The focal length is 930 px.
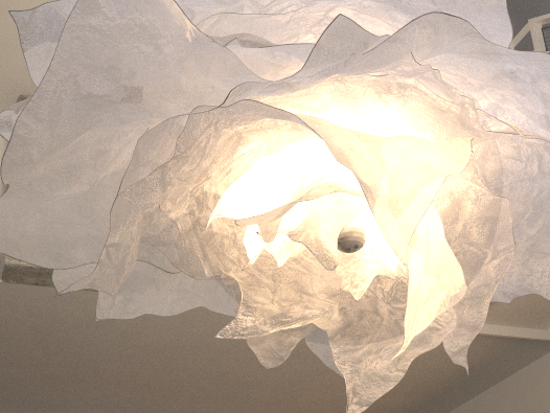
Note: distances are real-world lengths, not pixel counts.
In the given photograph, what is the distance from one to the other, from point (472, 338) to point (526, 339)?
341 cm

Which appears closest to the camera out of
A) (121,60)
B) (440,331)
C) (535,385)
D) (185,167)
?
(121,60)

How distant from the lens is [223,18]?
128 centimetres

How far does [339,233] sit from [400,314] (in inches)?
14.9

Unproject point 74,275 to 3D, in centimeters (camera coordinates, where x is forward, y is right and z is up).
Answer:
(171, -36, -13)

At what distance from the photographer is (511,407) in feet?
17.2

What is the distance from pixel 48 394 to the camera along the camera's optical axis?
5129 mm

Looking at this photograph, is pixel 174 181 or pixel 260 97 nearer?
pixel 260 97

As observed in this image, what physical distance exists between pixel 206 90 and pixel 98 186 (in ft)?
1.08

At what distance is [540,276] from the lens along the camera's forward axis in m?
1.56

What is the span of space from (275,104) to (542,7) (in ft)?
15.0

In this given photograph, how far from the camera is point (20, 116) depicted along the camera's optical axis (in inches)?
46.7

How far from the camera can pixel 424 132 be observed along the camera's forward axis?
1.36 meters

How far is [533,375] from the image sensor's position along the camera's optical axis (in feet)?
16.7

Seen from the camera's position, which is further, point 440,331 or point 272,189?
point 440,331

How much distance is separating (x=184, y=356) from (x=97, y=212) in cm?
333

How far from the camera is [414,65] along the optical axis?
3.85 ft

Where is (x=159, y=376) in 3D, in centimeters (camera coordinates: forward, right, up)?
(498, -62, -92)

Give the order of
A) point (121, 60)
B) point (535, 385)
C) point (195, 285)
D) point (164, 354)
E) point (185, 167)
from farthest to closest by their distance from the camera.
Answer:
point (535, 385)
point (164, 354)
point (195, 285)
point (185, 167)
point (121, 60)

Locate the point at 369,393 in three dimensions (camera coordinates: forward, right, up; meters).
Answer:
(1.46, 0.15, -0.30)

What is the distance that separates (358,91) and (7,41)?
9.28 ft

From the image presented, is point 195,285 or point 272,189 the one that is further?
point 195,285

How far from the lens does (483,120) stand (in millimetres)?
1393
